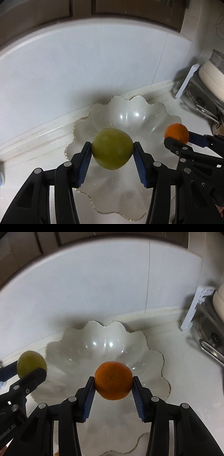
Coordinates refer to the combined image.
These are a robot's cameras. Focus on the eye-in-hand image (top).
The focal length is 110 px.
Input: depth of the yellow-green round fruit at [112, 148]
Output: Somewhere near 0.096 m.
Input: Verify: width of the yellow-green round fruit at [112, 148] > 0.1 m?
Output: Nope.
